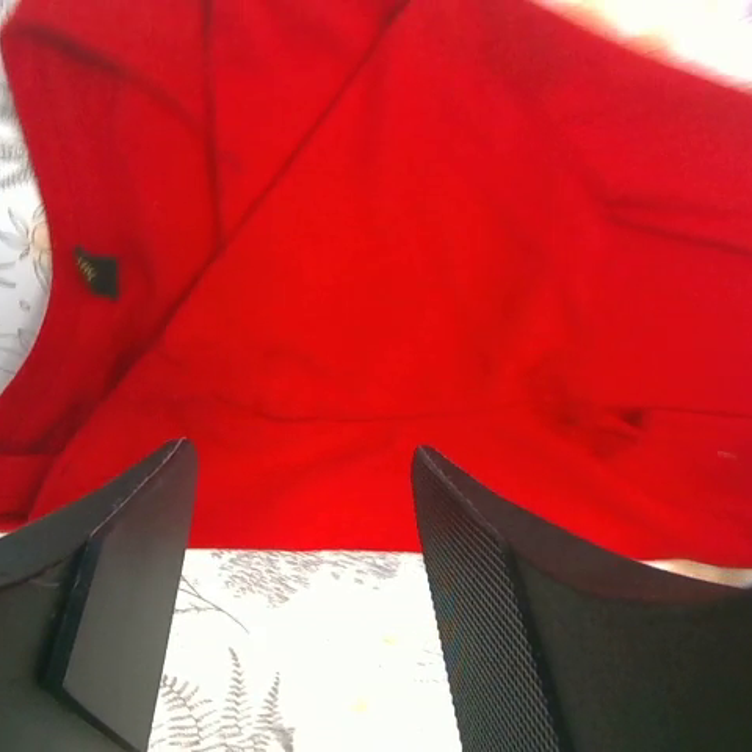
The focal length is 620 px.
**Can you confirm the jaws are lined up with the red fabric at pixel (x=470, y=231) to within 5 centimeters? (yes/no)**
No

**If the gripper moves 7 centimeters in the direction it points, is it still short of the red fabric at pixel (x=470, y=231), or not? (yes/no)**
Yes

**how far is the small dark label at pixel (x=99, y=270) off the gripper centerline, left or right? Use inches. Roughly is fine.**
Left by 3 inches

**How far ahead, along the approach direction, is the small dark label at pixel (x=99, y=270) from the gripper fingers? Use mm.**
94 millimeters

